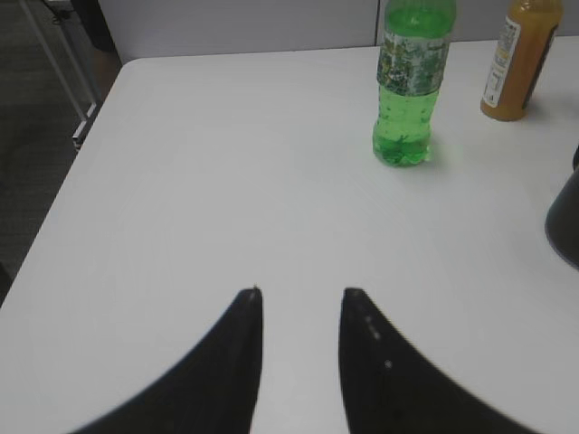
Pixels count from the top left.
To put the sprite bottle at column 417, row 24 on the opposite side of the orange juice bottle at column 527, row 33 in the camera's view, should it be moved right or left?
right

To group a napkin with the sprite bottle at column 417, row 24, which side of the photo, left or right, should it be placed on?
right

